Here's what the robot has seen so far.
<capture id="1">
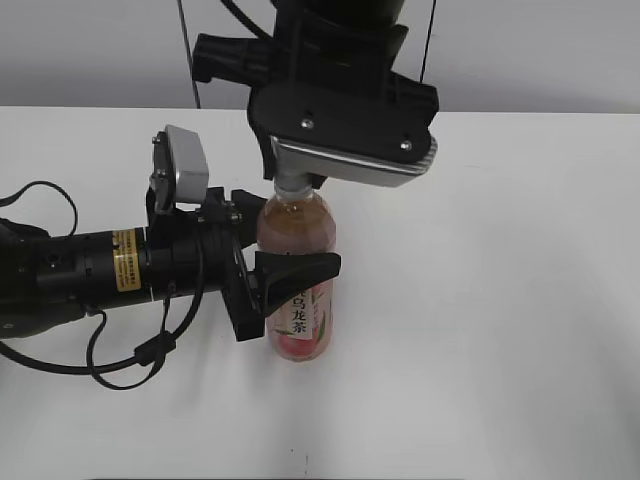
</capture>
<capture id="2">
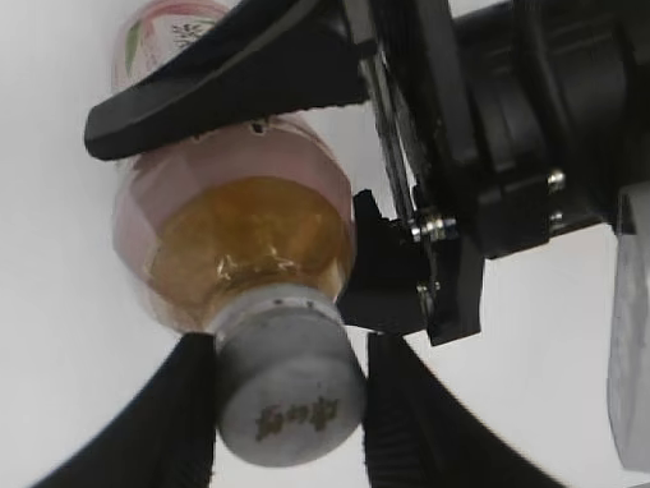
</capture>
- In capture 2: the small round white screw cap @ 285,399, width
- Approximately 2.6 cm.
